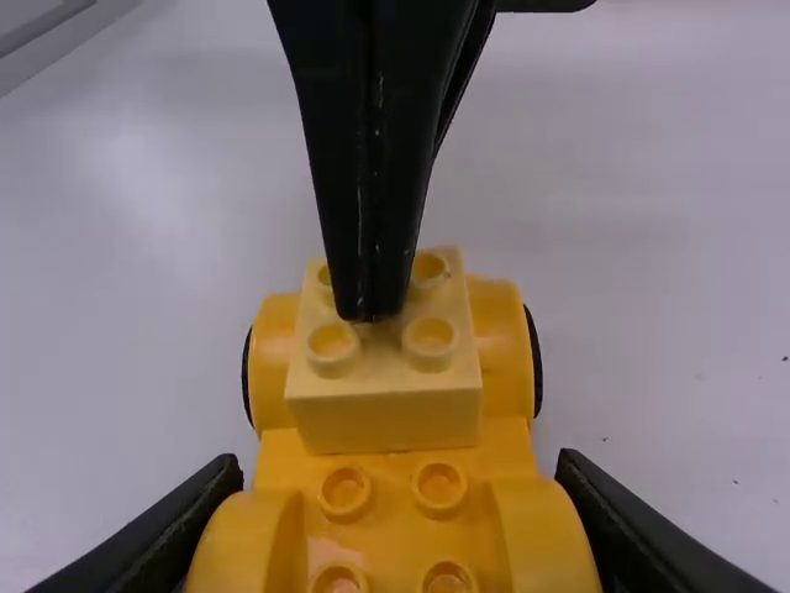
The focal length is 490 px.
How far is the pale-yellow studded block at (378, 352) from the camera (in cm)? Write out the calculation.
Actual span ≈ 3.3 cm
Edge pixels: (291, 359), (476, 345)
Span in the image = √((476 - 291)² + (359 - 345)²) = 186 px
Distance from the camera = focal length · actual span / span in the image = 490 · 3.3 / 186 = 8.7 cm
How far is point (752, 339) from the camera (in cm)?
12.6
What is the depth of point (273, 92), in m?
0.27
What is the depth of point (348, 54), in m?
0.06
